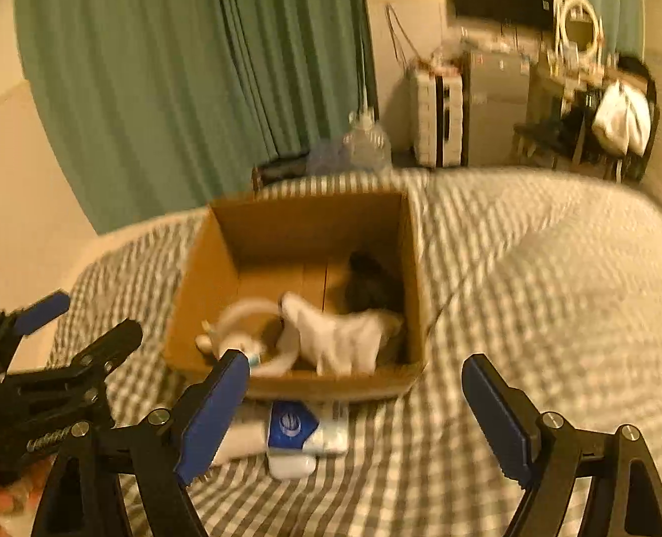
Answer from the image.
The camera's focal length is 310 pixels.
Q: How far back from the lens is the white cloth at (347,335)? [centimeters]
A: 27.6 centimeters or so.
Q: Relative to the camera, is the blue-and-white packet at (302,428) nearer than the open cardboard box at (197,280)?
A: Yes
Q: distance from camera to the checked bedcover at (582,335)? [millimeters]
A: The depth is 218 millimeters.
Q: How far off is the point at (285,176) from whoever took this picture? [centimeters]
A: About 196.4 centimeters from the camera.
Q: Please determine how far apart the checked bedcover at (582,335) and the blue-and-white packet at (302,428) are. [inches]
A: approx 11.1 inches
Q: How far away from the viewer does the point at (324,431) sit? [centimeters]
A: About 25.2 centimeters.
